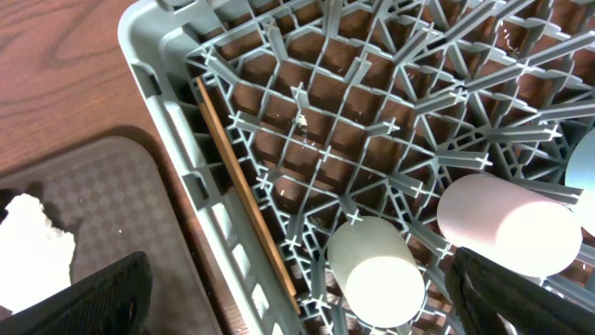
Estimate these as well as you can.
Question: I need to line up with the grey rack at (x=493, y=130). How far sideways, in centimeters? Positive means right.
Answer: +19.1

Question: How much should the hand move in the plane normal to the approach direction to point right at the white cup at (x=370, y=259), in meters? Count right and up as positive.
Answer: [+0.055, -0.082]

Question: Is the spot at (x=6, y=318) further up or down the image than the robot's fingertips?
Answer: down

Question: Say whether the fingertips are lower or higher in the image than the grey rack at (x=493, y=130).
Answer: lower

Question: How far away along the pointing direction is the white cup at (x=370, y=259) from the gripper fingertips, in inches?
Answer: 4.0

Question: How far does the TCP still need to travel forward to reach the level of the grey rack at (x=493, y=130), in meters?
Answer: 0.207

